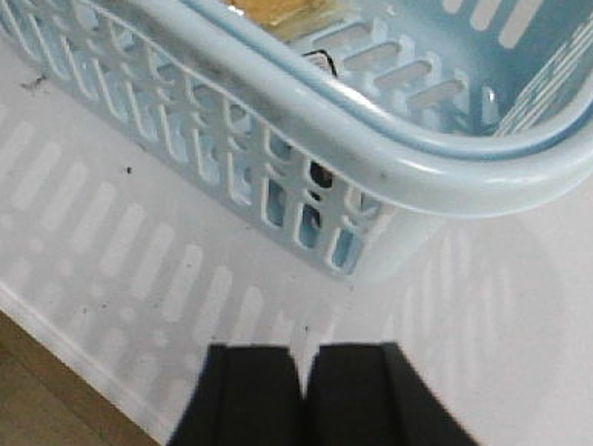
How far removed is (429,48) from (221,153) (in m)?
0.18

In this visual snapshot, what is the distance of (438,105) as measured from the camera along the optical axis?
0.43 metres

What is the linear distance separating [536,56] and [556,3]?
0.115 feet

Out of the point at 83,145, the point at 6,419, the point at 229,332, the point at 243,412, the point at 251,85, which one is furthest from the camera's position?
the point at 6,419

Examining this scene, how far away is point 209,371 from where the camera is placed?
0.11 metres

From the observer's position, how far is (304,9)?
0.40 meters

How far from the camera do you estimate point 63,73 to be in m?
0.39

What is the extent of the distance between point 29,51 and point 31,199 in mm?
77

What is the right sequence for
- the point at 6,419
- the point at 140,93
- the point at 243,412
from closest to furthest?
the point at 243,412, the point at 140,93, the point at 6,419

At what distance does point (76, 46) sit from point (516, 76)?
241 mm

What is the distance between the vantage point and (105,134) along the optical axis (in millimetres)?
407

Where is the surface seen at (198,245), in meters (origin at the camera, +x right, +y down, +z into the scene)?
(-0.050, 0.011, 0.388)

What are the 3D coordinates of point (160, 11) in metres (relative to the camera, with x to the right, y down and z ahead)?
(-0.039, -0.061, 0.217)

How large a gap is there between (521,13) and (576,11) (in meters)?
0.05

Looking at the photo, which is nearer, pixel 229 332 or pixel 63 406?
pixel 229 332

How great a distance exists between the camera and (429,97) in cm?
43.4

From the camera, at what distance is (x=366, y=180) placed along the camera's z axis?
0.21 meters

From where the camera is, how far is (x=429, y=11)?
0.44 m

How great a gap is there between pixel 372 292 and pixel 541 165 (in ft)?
0.62

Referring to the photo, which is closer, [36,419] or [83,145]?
[83,145]

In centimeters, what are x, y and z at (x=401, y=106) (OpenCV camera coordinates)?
(6.0, -6.6, 42.8)

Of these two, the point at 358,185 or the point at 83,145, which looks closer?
the point at 358,185

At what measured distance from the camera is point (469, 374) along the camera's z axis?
1.240 ft
